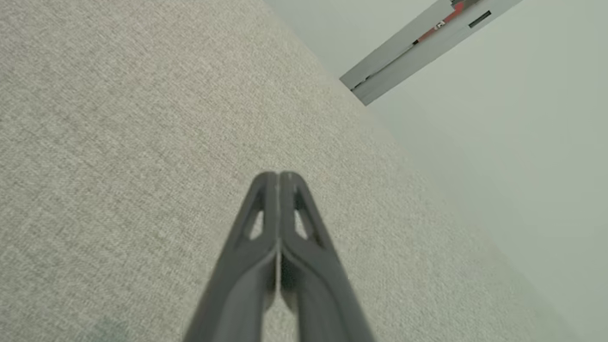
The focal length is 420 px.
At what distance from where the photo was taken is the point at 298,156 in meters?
0.278

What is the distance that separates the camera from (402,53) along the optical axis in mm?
696

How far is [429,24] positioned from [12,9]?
60.9cm

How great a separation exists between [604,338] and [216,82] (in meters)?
1.241

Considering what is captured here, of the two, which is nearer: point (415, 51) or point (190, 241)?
point (190, 241)

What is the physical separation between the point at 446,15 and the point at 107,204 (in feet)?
2.045

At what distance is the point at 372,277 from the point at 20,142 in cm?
21.1

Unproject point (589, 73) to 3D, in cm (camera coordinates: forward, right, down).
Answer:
(68.3, 44.8, -15.4)

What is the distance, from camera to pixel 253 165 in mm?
240

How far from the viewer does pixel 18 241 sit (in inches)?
5.25

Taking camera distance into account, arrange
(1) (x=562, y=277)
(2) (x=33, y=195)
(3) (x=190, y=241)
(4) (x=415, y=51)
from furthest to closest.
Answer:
(1) (x=562, y=277), (4) (x=415, y=51), (3) (x=190, y=241), (2) (x=33, y=195)

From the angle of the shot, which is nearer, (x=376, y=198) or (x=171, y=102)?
(x=171, y=102)

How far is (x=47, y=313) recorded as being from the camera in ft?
0.431

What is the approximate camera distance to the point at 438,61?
2.305 feet

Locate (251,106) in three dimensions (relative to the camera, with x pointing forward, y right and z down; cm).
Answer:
(26.8, -3.3, -4.2)

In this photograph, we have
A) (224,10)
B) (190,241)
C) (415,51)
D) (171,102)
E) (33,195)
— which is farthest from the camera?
(415,51)

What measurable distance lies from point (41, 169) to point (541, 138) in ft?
2.623

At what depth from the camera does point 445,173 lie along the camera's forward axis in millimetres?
829

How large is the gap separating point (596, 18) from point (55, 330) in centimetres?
76.8

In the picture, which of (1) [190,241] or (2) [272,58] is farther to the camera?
(2) [272,58]

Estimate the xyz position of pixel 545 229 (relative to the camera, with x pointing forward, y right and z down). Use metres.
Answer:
(0.885, 0.488, 0.118)

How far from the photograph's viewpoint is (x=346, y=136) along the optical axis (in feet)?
1.151

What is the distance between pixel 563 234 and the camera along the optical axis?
2.910 feet
